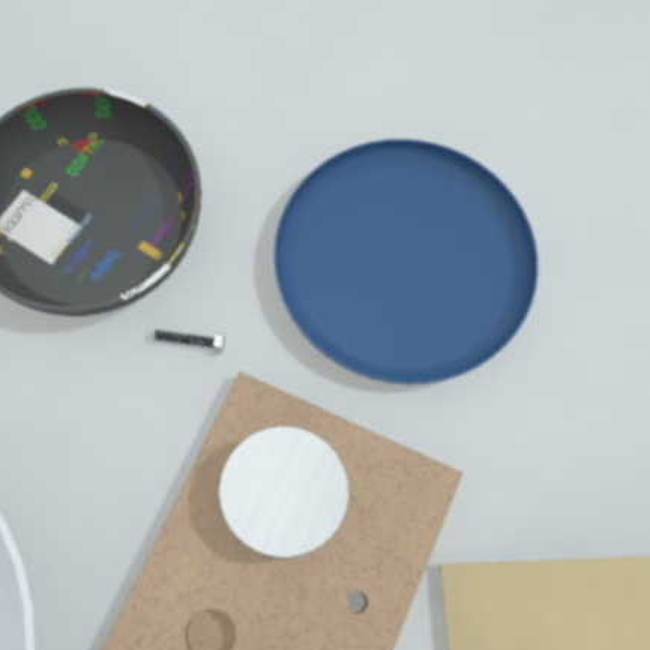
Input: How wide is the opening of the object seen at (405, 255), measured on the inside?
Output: ~128 millimetres
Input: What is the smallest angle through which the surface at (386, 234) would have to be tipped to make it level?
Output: ~0°
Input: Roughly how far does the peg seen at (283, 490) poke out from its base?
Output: ~24 millimetres
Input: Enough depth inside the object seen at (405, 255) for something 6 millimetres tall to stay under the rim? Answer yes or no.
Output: yes
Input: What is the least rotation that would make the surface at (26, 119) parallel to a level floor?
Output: ~80°
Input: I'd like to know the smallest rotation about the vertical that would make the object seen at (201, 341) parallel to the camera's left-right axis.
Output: ~7°
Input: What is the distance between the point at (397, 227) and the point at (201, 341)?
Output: ~117 millimetres
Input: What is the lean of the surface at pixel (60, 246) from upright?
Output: ~90°
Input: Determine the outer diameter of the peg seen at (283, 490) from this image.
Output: ~55 millimetres
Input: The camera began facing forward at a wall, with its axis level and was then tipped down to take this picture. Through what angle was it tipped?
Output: ~72°
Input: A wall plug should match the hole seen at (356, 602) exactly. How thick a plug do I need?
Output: ~10 millimetres
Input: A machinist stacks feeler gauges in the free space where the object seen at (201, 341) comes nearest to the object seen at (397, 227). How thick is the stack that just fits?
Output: ~33 millimetres
